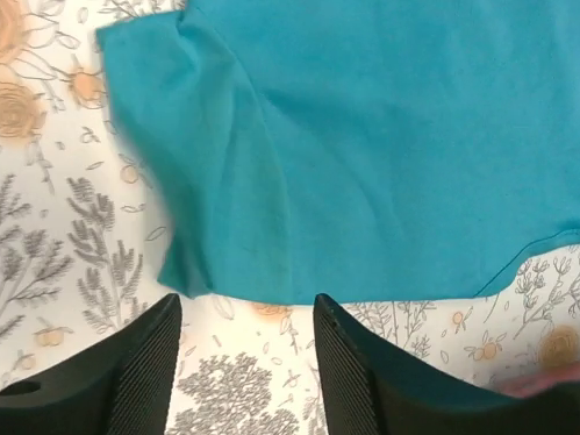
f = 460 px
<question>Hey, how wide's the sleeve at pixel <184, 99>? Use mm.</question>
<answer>Looks like 66 millimeters.</answer>
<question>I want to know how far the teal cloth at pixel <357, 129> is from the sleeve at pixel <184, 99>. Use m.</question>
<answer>Looks like 0.103 meters.</answer>
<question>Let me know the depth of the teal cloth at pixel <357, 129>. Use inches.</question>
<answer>10.6 inches or so.</answer>
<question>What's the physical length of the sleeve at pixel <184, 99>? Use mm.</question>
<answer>About 159 millimeters, I think.</answer>
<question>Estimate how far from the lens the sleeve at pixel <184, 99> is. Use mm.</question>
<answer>The sleeve at pixel <184, 99> sits about 239 millimeters away.</answer>
